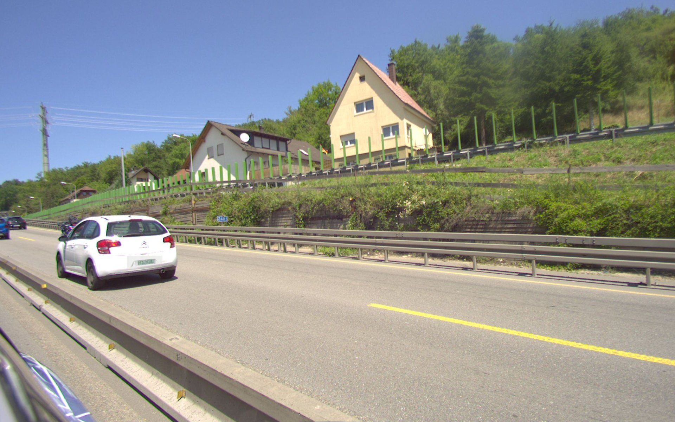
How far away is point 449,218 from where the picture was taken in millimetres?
10733

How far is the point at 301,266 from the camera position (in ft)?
33.1

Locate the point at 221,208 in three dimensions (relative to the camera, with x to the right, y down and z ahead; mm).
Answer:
(-5914, -80, 18778)

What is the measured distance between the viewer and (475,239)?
8.80m

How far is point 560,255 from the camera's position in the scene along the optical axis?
24.7ft

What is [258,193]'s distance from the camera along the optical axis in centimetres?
1706

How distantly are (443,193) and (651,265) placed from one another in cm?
544

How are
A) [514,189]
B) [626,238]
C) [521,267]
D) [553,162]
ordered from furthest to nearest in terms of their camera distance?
[553,162] > [514,189] > [521,267] > [626,238]

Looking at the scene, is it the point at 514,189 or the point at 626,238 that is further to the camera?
the point at 514,189

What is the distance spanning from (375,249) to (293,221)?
5722mm

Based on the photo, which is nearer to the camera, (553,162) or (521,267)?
(521,267)

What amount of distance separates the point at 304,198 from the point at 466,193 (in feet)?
22.0

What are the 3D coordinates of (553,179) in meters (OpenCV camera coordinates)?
(5.97, -0.81, 9.48)

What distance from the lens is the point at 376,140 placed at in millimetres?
31132

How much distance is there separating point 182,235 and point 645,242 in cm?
897

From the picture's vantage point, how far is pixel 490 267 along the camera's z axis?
935 centimetres

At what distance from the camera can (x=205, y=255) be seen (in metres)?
7.06

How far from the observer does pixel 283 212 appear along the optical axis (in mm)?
15793

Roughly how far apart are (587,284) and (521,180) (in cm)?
500

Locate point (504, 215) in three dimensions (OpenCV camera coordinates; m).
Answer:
(4.90, 0.15, 9.98)

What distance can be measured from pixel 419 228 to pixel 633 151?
7066 millimetres

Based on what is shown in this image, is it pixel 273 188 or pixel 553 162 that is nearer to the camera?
pixel 553 162

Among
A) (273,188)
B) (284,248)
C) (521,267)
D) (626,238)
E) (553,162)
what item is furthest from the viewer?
(273,188)
